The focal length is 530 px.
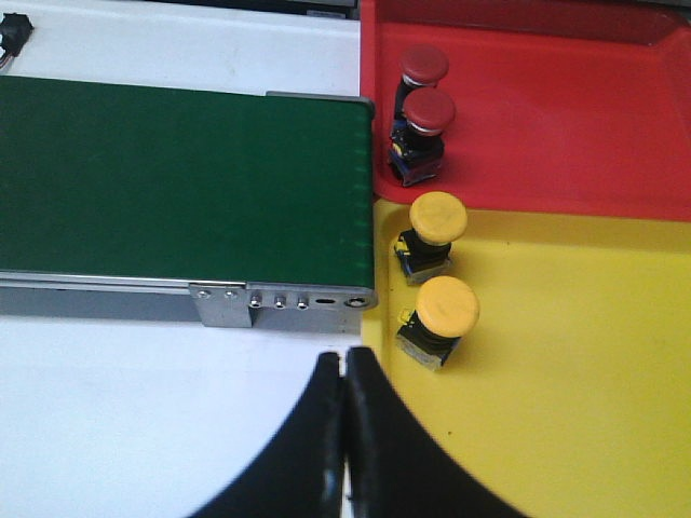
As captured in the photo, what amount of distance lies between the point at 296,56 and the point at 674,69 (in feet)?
1.191

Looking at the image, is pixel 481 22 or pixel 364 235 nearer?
pixel 364 235

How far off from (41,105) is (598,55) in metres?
0.496

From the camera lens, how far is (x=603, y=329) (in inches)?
15.35

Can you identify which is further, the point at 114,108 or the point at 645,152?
the point at 645,152

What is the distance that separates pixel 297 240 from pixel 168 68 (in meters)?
0.254

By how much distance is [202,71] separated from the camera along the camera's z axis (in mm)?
487

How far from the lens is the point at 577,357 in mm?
378

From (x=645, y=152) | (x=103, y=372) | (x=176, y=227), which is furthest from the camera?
(x=645, y=152)

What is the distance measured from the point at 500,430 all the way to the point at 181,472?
0.669 feet

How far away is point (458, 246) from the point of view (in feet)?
1.359

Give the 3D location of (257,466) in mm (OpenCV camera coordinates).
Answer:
(-11, 30, 72)

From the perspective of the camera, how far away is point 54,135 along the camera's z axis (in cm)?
35.4

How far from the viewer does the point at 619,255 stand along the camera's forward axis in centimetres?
42.1

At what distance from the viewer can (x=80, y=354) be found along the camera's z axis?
0.358 metres

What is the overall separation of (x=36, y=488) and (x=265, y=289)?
0.590ft

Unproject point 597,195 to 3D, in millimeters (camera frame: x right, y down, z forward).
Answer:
(213, -42, 447)

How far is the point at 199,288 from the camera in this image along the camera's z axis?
0.317 meters

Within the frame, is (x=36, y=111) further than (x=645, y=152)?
No

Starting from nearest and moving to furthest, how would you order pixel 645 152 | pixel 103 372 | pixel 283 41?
pixel 103 372
pixel 645 152
pixel 283 41

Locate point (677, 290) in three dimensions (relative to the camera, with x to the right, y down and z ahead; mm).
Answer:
(256, 34, 410)

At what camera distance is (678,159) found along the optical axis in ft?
1.559

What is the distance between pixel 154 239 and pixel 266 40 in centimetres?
27.3
